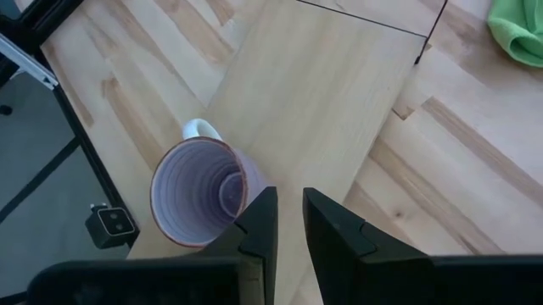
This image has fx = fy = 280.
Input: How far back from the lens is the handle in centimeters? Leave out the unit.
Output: 25.6
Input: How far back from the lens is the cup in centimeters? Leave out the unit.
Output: 28.9
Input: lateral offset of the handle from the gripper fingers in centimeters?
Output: 8.0 left
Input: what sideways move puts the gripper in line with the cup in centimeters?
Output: 7.7 left
